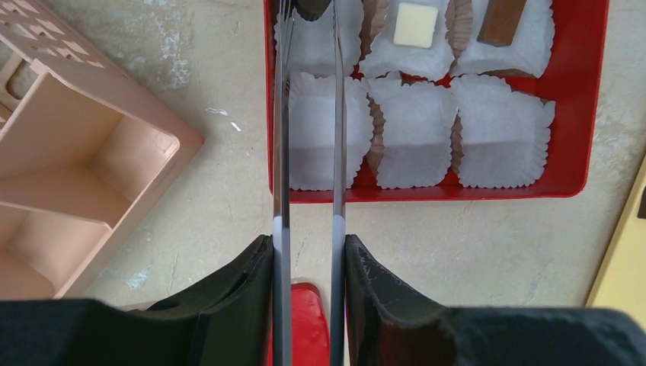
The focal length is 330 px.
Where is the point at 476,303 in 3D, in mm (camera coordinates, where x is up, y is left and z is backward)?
(-103, -130, -284)

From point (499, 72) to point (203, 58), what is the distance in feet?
0.723

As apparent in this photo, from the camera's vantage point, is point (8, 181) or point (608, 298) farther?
point (608, 298)

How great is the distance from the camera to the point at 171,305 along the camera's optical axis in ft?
0.227

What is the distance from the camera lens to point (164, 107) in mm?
249

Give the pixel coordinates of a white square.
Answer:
(414, 25)

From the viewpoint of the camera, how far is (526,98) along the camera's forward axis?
231 millimetres

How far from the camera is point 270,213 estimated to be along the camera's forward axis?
272 millimetres

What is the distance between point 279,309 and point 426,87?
18.6cm

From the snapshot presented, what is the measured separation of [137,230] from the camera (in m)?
0.276

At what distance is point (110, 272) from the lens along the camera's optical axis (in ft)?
0.928

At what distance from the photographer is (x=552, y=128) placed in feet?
0.753

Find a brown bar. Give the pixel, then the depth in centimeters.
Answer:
(503, 22), 22.7 centimeters

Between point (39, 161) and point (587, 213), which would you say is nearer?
point (39, 161)

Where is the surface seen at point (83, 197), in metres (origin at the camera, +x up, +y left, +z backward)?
(-0.008, 0.175, -0.232)

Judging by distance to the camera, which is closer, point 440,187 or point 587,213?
point 440,187

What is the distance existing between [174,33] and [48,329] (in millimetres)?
266

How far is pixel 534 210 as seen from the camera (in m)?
0.268

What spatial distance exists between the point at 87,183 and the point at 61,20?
0.120 metres
